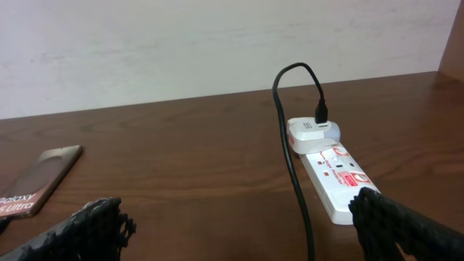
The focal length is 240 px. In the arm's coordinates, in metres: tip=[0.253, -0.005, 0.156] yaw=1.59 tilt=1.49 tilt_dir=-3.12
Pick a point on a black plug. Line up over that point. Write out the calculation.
Black plug: at (321, 109)
Where the gripper would land: below the image
Error right in the image: about 0.122 m
Error up in the image: about 0.238 m
Image right, in the arm's axes = (cos(yaw), sin(yaw)) = (cos(1.59), sin(1.59)) = (-0.019, 1.000)
Image up, in the arm's axes = (-sin(yaw), cos(yaw)) = (-1.000, -0.019)
Move = error right * image right + error up * image up = 0.122 * (-0.019, 1.000) + 0.238 * (-1.000, -0.019) = (-0.240, 0.117) m
Goal = tip + move = (0.253, -0.005) + (-0.240, 0.117) = (0.013, 0.112) m
Length of the move = sqrt((-0.240)^2 + 0.117^2) = 0.267 m
Already lined up (within 0.02 m)? 0.267 >= 0.02, so no
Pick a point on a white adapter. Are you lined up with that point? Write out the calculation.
White adapter: at (313, 137)
Where the gripper would land: below the image
Error right in the image: about 0.106 m
Error up in the image: about 0.216 m
Image right, in the arm's axes = (cos(yaw), sin(yaw)) = (cos(1.59), sin(1.59)) = (-0.019, 1.000)
Image up, in the arm's axes = (-sin(yaw), cos(yaw)) = (-1.000, -0.019)
Move = error right * image right + error up * image up = 0.106 * (-0.019, 1.000) + 0.216 * (-1.000, -0.019) = (-0.218, 0.102) m
Goal = tip + move = (0.253, -0.005) + (-0.218, 0.102) = (0.035, 0.097) m
Length of the move = sqrt((-0.218)^2 + 0.102^2) = 0.241 m
Lined up (within 0.02 m)? 0.241 >= 0.02, so no
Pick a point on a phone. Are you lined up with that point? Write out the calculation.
Phone: at (23, 199)
Where the gripper would land: below the image
Error right in the image: about -0.319 m
Error up in the image: about 0.181 m
Image right, in the arm's axes = (cos(yaw), sin(yaw)) = (cos(1.59), sin(1.59)) = (-0.019, 1.000)
Image up, in the arm's axes = (-sin(yaw), cos(yaw)) = (-1.000, -0.019)
Move = error right * image right + error up * image up = -0.319 * (-0.019, 1.000) + 0.181 * (-1.000, -0.019) = (-0.175, -0.322) m
Goal = tip + move = (0.253, -0.005) + (-0.175, -0.322) = (0.078, -0.327) m
Length of the move = sqrt((-0.175)^2 + (-0.322)^2) = 0.366 m
Lined up (within 0.02 m)? 0.366 >= 0.02, so no
